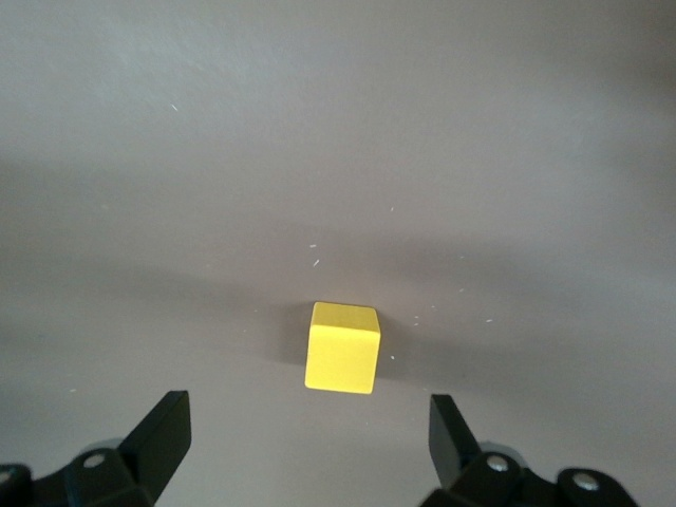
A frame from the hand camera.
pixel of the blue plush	Not in this picture.
